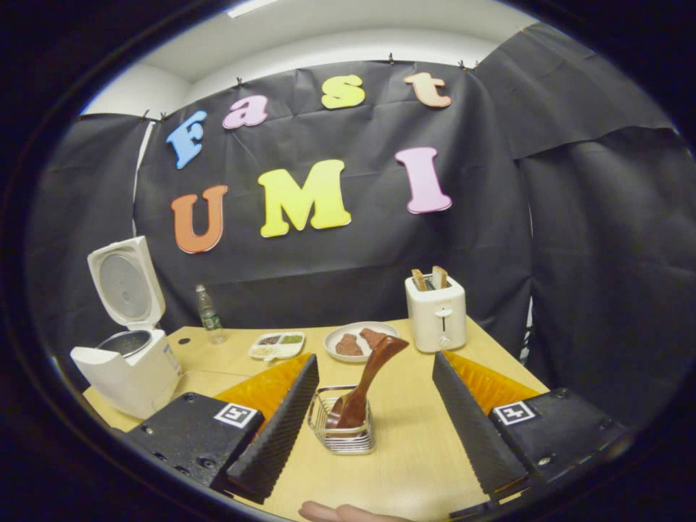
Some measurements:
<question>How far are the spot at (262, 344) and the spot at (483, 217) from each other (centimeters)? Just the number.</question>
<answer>95</answer>
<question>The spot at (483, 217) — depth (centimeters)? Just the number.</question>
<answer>79</answer>
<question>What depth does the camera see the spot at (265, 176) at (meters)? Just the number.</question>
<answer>0.85</answer>
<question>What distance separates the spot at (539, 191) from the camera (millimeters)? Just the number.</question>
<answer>633</answer>
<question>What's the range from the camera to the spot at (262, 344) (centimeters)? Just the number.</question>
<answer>63</answer>
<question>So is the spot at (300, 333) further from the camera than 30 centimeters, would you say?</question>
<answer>Yes</answer>
